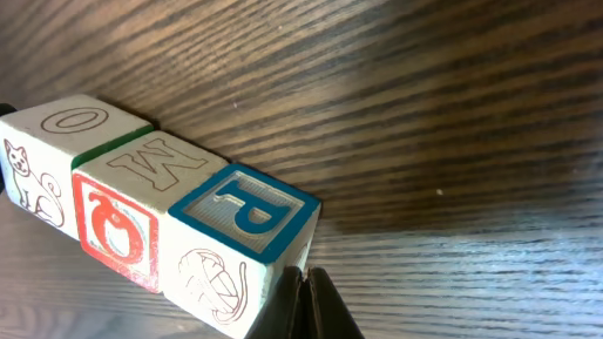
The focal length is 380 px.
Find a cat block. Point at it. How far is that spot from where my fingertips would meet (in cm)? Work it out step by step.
Where the fingertips would meet: pixel (300, 288), depth ~ 9.5 cm
Cat block: pixel (55, 134), depth ~ 10.8 cm
Forward = object depth - fingertip depth = 10.8 - 9.5 = 1.3 cm
Right of the fingertips ~ -7.0 cm
Down from the fingertips ~ -3.9 cm
Total distance = sqrt(forward**2 + right**2 + down**2) = sqrt(1.3**2 + (-7.0)**2 + (-3.9)**2) = 8.1 cm
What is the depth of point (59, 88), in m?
0.14
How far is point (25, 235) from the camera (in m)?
0.22
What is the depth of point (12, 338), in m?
0.33
